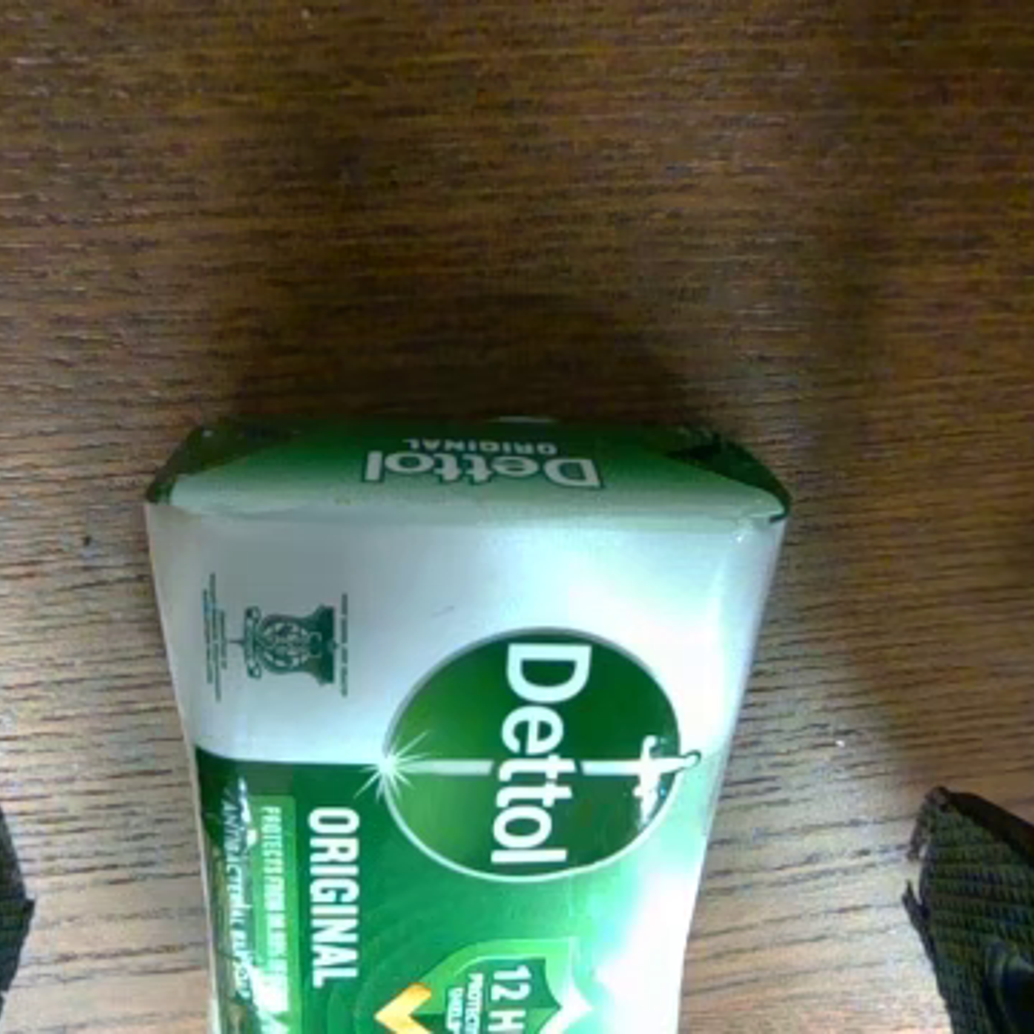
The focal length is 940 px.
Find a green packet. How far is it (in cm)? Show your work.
Pixel: (460, 593)
Opposite edges: (185, 728), (730, 728)
Apparent size = 730 − 185 = 545 px
True size ≈ 5.0 cm
Depth = focal length × true size / apparent size = 940 × 5.0 / 545 = 8.6 cm
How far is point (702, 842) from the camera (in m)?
0.094
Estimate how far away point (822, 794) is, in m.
0.125
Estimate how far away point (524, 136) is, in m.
0.090
